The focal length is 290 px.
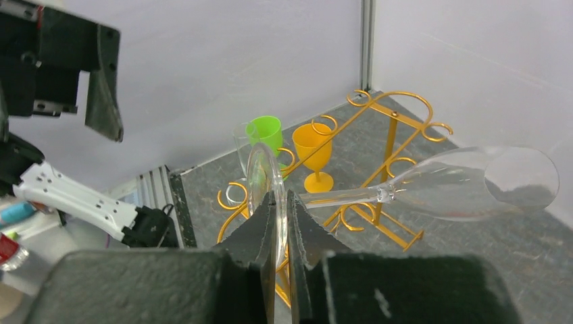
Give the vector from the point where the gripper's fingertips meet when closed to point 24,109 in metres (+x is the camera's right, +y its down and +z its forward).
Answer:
(-0.233, -0.066, 0.110)

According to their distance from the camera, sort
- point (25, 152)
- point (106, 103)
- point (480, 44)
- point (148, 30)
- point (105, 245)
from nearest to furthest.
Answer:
point (106, 103) → point (25, 152) → point (480, 44) → point (148, 30) → point (105, 245)

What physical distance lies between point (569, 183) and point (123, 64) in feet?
3.206

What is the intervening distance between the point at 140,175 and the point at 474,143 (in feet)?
3.047

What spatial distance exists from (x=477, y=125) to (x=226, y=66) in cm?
65.0

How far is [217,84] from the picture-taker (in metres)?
0.812

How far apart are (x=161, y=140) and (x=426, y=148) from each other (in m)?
0.738

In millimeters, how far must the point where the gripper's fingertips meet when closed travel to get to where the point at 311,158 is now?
486

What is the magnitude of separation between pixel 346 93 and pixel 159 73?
0.615 metres

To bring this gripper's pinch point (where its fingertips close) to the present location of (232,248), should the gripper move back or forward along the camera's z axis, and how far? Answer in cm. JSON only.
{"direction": "back", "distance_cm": 7.3}

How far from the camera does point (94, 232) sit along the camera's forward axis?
759 millimetres

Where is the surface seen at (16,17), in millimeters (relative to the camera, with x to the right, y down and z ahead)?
(-224, -122, 243)

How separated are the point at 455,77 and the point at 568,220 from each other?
0.375 metres

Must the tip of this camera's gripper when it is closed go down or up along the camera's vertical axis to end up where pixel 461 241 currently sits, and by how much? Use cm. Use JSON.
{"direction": "down", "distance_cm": 14.2}

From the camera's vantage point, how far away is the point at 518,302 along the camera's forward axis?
0.499 metres

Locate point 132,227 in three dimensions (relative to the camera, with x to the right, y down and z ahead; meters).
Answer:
(-0.295, 0.124, 0.560)

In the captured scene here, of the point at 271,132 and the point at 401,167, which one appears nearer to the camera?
the point at 271,132

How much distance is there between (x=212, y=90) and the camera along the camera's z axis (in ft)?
2.680

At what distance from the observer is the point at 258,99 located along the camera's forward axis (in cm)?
89.8

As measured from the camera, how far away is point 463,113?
0.717 m

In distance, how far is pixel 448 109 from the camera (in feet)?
2.478

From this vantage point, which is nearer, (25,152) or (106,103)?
(106,103)

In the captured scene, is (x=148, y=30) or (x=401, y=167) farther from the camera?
(x=401, y=167)

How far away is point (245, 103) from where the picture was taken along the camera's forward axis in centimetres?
88.7

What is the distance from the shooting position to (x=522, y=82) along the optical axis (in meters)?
0.562

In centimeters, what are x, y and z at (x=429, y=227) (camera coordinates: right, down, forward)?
(30.8, 13.8, 62.0)

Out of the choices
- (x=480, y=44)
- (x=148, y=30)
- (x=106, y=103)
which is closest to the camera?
(x=106, y=103)
